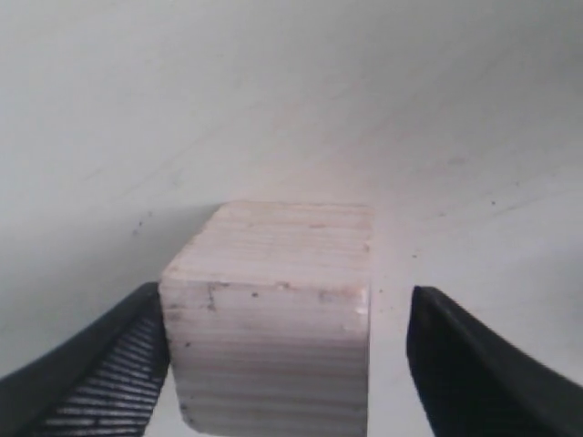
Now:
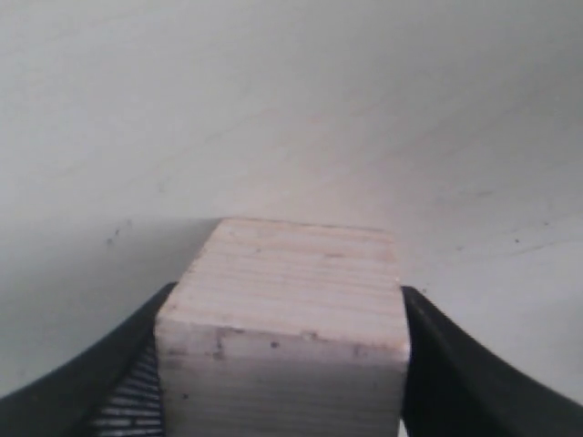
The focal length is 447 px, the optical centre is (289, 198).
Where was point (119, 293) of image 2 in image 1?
[148, 278]
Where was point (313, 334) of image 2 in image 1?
[286, 284]
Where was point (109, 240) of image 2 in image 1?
[135, 231]
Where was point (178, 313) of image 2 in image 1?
[177, 273]
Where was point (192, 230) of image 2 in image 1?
[203, 217]
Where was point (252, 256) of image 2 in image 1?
[247, 230]
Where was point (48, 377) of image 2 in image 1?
on the gripper
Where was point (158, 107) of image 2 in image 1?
[163, 111]
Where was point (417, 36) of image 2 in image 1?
[376, 25]
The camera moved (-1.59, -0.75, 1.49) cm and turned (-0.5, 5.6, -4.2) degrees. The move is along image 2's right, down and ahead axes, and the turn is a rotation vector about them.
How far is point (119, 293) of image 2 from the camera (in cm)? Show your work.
Match in image 1: (148, 278)
Lens distortion: small
With the camera's turn undone = (148, 278) rotated by (0.5, -5.6, 4.2) degrees = (93, 264)
Parallax in y = 264 − 293 = -29 px
Pixels from centre = 264 − 198 = 66 px
Depth = (focal length × move down − pixels from centre × move ahead) ÷ parallax = (447 × (-0.75) − 66 × 1.49) ÷ (-29) = (-335.25 − 98.34) ÷ (-29) = -433.59 ÷ (-29) = 15.0 cm
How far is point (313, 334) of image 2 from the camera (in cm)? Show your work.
Match in image 1: (286, 284)
Lens distortion: small
With the camera's turn undone = (286, 284) rotated by (0.5, -5.6, 4.2) degrees = (236, 278)
Parallax in x = 236 − 313 = -77 px
Pixels from centre = 236 − 289 = -53 px
Depth = (focal length × move right − pixels from centre × move ahead) ÷ parallax = (447 × (-1.59) − (-53) × 1.49) ÷ (-77) = (-710.73 − (-78.97)) ÷ (-77) = -631.76 ÷ (-77) = 8.2 cm
